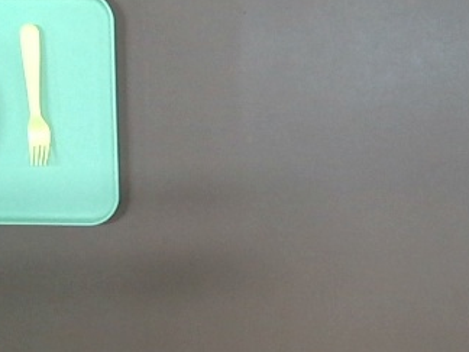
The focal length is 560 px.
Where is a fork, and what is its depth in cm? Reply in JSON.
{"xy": [39, 131], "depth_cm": 64.2}
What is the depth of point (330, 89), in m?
0.636
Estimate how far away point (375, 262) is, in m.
0.663
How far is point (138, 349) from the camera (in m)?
0.679
